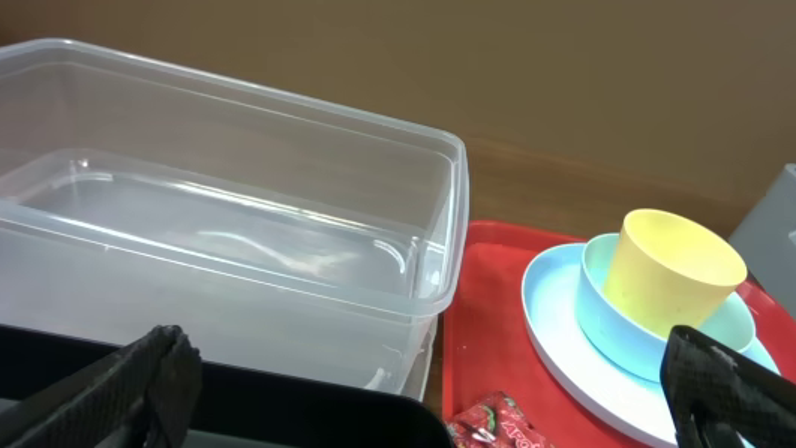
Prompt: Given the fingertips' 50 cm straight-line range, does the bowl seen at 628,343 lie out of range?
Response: nope

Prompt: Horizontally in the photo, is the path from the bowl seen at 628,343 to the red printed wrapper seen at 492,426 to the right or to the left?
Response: left

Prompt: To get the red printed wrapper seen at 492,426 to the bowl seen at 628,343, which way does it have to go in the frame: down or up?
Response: up

